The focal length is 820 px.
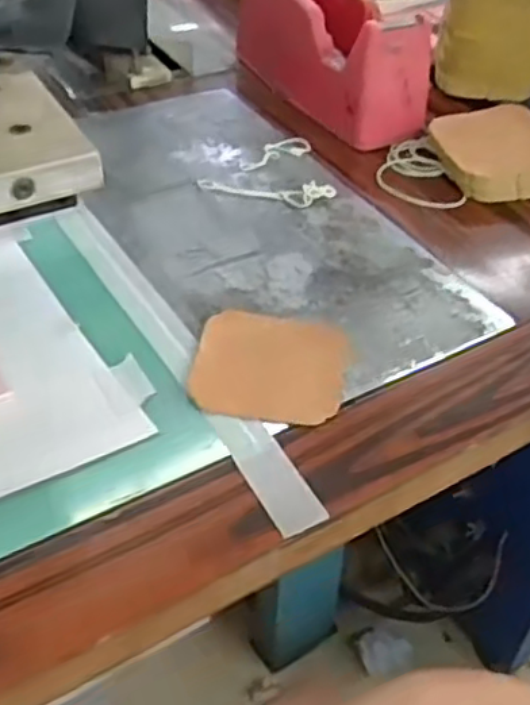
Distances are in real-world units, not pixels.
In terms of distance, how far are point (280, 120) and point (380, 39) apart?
111 mm

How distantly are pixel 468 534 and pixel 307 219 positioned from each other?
1.981ft

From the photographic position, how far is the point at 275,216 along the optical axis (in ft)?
1.813

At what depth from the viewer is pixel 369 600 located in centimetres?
112.6

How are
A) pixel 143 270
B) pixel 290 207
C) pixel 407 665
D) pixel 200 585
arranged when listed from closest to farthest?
pixel 200 585
pixel 143 270
pixel 290 207
pixel 407 665

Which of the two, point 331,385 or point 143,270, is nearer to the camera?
point 331,385

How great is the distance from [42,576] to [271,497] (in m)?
0.106

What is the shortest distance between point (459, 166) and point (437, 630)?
801 millimetres

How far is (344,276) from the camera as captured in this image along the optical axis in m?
0.506

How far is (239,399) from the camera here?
0.427 m

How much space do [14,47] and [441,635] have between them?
987mm

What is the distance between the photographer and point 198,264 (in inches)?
20.06

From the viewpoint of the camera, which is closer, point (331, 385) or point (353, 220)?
point (331, 385)

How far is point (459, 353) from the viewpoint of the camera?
18.30 inches

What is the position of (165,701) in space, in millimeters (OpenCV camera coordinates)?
(-131, 465, 1119)

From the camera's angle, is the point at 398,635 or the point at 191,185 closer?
the point at 191,185

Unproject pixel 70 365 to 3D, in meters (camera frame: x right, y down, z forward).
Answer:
(-0.102, 0.006, 0.440)

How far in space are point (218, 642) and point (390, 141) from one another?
0.770 m

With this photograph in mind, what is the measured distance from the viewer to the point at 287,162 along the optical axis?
60.3cm

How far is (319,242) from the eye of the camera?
1.749 feet

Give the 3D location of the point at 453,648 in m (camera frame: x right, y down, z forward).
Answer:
(0.268, 0.422, 1.166)

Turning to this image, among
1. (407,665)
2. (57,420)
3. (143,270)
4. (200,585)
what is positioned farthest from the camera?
(407,665)

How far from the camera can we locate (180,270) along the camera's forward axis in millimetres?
505
